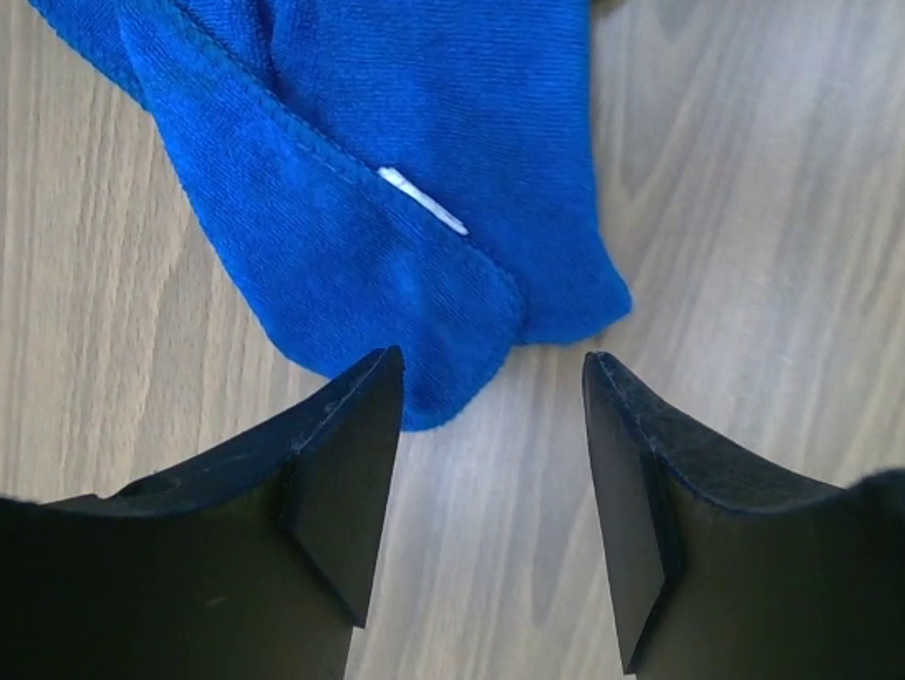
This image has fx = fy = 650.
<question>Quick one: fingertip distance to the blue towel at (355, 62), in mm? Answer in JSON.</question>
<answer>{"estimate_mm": 76}</answer>
